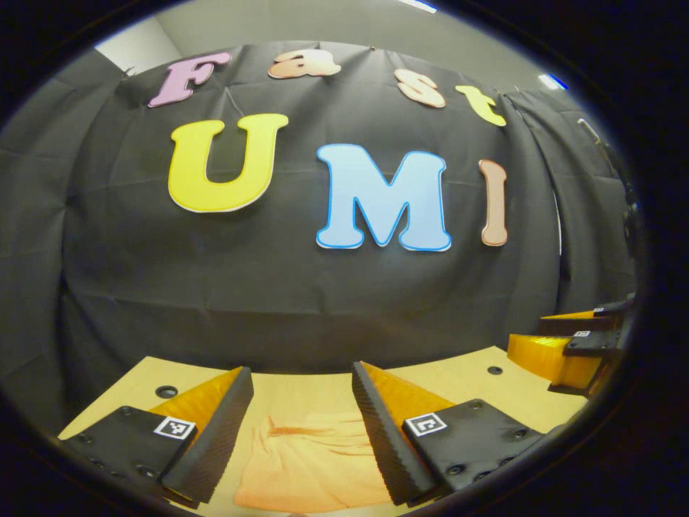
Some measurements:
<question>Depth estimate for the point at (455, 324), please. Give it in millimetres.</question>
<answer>625 mm.</answer>
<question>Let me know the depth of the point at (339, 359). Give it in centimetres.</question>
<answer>56.8 cm.</answer>
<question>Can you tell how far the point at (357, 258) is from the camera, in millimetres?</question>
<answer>573 mm.</answer>
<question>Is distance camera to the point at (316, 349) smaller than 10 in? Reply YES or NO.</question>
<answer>NO.</answer>
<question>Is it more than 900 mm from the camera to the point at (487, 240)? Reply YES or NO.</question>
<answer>NO.</answer>
